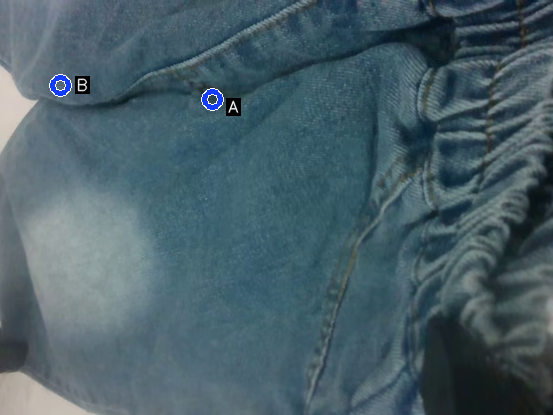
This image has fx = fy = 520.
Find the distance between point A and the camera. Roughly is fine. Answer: around 11 inches
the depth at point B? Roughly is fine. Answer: around 14 inches
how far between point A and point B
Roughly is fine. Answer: around 5 inches
